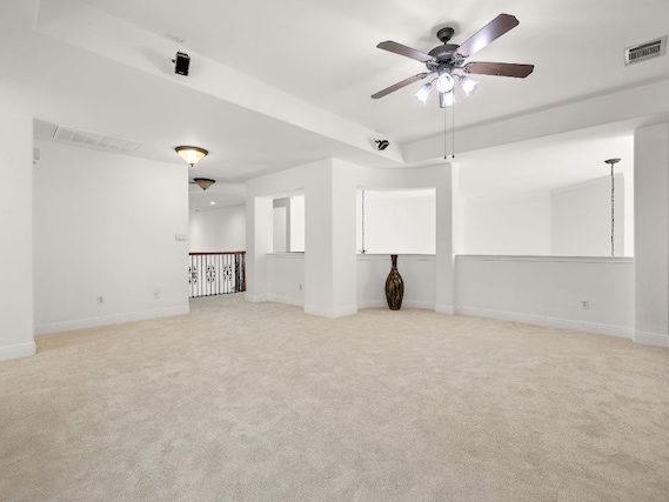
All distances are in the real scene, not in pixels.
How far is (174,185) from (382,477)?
567 cm

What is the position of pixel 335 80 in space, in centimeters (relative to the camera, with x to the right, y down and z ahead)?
(2, -178, 352)

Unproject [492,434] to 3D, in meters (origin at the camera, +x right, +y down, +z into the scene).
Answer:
(0.97, 1.12, 2.04)

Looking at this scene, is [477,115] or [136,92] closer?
[136,92]

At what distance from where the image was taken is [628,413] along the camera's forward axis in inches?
89.0

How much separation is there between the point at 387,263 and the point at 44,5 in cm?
547

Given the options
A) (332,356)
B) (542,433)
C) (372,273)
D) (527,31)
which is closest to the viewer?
(542,433)

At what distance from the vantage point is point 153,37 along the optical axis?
2796 millimetres

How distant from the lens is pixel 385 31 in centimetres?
271

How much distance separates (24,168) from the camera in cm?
368

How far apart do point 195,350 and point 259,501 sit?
8.39ft

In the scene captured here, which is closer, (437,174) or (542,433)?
(542,433)

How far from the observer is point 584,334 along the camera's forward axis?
4.39 metres

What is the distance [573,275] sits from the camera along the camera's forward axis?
15.4 ft

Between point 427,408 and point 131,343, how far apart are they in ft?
11.7

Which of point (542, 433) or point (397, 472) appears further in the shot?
point (542, 433)

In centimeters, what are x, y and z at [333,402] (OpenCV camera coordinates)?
(-1, 112, 248)

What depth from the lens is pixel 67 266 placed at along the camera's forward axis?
15.8 feet

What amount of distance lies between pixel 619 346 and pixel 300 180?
510cm

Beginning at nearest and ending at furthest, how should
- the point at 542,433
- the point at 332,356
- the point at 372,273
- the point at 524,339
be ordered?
1. the point at 542,433
2. the point at 332,356
3. the point at 524,339
4. the point at 372,273

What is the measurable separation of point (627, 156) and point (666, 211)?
8.40ft

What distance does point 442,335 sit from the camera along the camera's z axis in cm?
433

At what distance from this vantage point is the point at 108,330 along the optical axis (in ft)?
15.6
